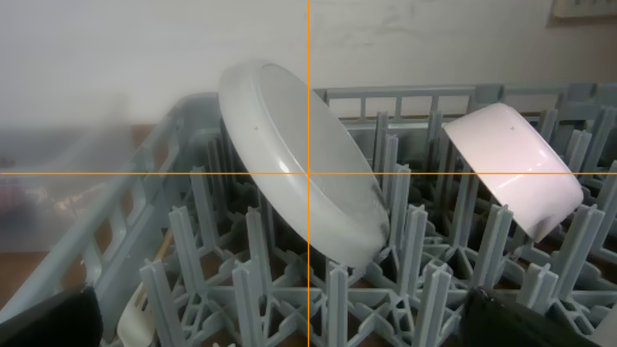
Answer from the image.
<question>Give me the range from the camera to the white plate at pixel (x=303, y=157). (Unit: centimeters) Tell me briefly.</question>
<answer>Maybe 24.8 centimetres.</answer>
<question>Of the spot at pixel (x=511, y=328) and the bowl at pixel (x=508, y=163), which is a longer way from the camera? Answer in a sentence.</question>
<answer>That would be the bowl at pixel (x=508, y=163).</answer>
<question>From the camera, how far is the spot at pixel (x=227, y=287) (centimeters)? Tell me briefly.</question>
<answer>Approximately 30.0 centimetres.</answer>
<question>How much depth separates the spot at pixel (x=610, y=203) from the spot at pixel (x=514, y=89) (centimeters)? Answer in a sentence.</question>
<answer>That's about 11.2 centimetres.</answer>
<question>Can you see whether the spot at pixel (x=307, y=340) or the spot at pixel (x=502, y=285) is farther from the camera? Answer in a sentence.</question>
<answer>The spot at pixel (x=502, y=285) lies farther out.</answer>
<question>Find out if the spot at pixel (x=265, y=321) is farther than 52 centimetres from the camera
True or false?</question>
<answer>false</answer>
